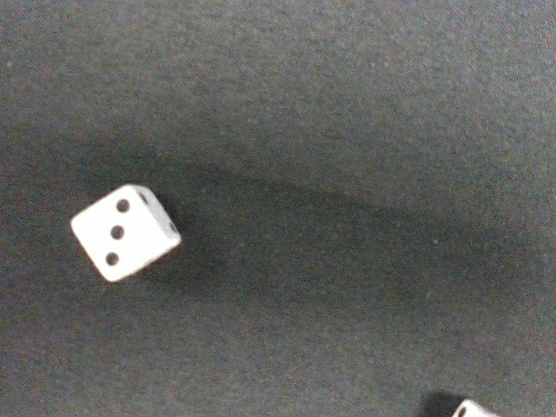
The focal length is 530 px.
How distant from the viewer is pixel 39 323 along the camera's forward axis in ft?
0.426

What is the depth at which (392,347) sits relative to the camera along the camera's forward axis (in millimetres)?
128

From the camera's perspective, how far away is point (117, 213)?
11.4cm

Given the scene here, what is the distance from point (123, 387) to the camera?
0.130 metres

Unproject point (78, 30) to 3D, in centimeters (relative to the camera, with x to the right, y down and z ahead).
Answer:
(-4.9, -4.3, 13.0)

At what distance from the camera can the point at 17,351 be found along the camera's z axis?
5.12 inches

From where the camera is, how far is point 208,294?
0.129 meters

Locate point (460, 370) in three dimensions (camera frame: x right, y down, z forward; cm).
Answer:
(4.3, 3.9, 12.8)

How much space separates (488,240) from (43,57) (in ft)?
0.382

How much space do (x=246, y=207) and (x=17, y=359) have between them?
0.067m

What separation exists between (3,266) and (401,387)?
0.332 ft

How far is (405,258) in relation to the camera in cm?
12.8

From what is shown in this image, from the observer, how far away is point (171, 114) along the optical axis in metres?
0.129

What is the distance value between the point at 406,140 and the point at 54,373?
0.103 meters

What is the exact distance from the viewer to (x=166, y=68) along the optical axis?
129 millimetres

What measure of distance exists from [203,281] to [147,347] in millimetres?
21

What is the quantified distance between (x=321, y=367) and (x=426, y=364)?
0.99 inches

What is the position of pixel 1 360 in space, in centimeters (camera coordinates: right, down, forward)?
(-6.8, 3.7, 13.0)
